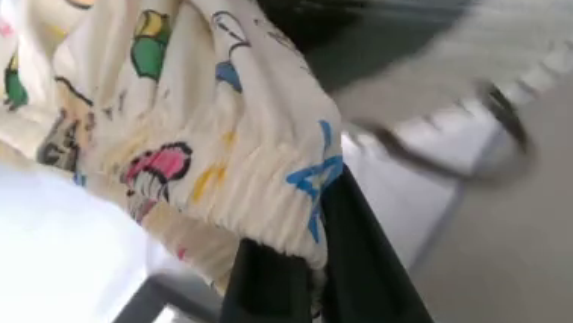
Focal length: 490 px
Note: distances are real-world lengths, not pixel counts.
Between the point at 531,109 and the point at 65,264, the distance is 102.5 cm.
Of the point at 531,109 and the point at 500,12, nearest the camera position is the point at 500,12.
Of the two, the point at 558,114 and the point at 378,116, the farther is the point at 558,114.
From where the picture was taken, the point at 65,264 is about 73.2 cm away.
The point at 508,117 is at a depth of 40.6 cm.
Judging by eye, the point at 554,193 is 104.4 cm from the camera.
The distance from the point at 500,12 to the point at 378,116 is 24.9 cm.
